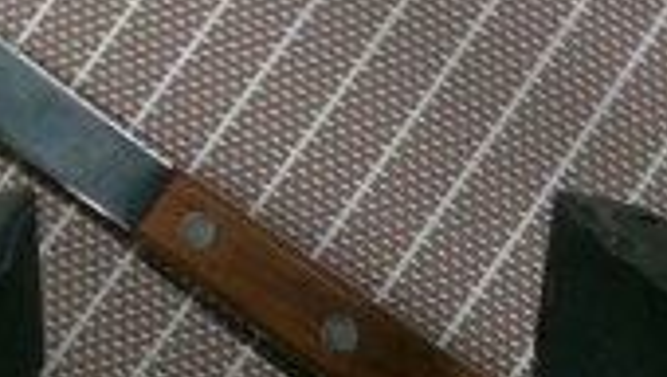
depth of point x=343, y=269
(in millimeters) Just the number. 144
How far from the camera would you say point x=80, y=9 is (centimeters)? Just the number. 14.5
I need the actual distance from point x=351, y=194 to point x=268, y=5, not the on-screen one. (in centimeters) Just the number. 3.6
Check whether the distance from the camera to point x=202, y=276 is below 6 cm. no
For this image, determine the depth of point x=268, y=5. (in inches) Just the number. 5.8
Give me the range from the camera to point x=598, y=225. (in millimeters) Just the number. 94
